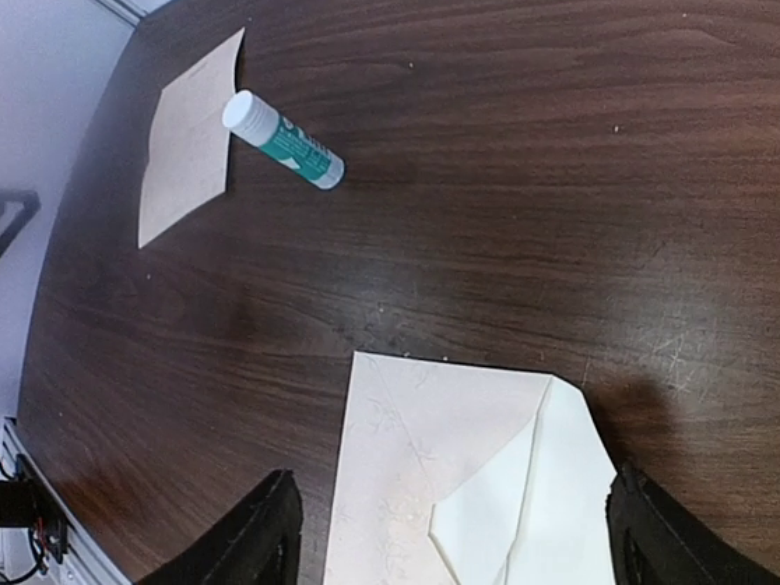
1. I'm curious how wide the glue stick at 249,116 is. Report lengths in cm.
About 2.2 cm
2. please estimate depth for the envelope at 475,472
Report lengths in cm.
About 21.1 cm
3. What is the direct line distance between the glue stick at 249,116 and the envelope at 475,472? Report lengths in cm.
About 21.4 cm
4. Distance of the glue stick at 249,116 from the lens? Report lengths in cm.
About 22.9 cm
